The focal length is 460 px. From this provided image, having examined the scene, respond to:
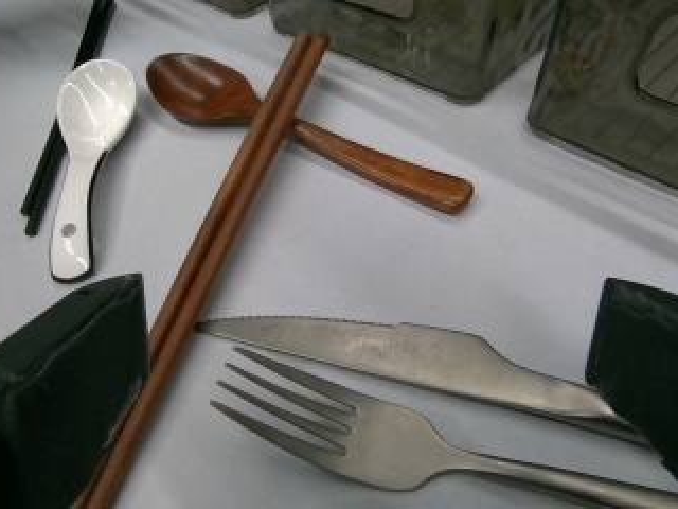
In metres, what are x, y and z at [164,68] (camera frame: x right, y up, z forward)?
(-0.091, 0.097, 0.236)

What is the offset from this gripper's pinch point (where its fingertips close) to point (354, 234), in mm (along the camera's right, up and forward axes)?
(2, 14, 65)

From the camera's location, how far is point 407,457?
12.6cm

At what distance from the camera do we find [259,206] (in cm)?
19.3

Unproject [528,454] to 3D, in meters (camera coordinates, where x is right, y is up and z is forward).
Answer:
(0.050, -0.053, 0.124)

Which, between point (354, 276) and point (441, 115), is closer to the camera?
point (354, 276)

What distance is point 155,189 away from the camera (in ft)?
0.677

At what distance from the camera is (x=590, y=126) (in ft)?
0.598

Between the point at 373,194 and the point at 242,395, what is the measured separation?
95 millimetres

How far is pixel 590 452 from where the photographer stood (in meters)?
0.123

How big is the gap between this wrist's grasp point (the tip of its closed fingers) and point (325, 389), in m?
0.044

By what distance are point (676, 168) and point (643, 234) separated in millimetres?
28

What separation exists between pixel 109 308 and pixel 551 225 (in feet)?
0.505

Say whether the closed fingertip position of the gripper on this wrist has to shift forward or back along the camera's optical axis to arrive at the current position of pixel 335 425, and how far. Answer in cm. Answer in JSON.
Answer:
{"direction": "forward", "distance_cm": 2.0}

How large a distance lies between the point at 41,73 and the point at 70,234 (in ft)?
0.590

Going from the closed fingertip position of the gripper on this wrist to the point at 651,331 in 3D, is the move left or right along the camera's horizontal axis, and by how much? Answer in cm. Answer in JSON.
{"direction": "right", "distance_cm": 4.6}

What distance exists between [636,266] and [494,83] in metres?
0.111

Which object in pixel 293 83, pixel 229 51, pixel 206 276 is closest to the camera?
pixel 206 276

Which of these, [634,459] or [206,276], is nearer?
[634,459]

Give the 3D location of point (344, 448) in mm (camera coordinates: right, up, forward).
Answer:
(1, -54, 129)

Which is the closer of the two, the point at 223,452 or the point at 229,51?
the point at 223,452

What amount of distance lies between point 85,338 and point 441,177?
14.8cm

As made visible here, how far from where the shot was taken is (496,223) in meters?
0.175

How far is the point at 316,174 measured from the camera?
201 mm

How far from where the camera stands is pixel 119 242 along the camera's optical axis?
18.8 cm

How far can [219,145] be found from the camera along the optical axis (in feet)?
0.726

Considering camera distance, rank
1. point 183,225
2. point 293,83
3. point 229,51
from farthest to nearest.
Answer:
1. point 229,51
2. point 293,83
3. point 183,225
